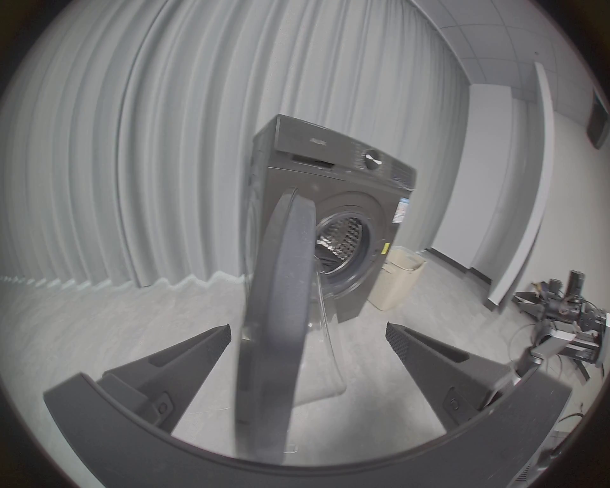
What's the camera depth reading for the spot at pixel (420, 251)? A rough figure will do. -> 216 cm
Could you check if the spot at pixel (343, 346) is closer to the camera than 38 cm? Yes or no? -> no
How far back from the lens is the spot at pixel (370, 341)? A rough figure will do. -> 77 cm
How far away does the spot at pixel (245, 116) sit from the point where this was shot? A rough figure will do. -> 64 cm
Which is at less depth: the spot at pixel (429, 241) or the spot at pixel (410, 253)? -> the spot at pixel (410, 253)
